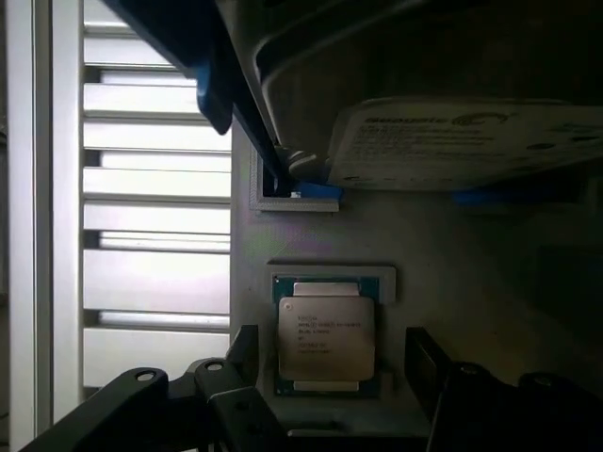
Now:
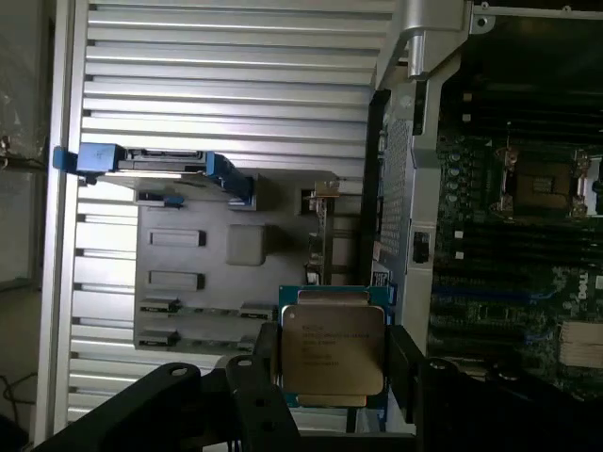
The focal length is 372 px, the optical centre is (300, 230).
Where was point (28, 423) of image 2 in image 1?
out of view
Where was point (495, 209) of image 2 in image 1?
out of view
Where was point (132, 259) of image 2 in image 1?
[217, 331]
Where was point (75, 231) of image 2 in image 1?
[81, 269]
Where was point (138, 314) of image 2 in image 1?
out of view
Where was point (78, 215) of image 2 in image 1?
[85, 232]
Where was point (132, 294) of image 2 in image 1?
hidden
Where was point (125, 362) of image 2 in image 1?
out of view
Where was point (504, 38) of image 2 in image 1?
out of view
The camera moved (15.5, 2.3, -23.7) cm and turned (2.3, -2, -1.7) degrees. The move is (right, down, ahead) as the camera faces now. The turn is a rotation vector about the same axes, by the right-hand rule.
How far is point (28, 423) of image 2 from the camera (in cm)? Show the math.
Same point in image 1: out of view, so can't triangulate
Depth ≈ 129.6 cm
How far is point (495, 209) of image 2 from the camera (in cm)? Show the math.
Same point in image 1: out of view, so can't triangulate
Depth ≈ 37.7 cm
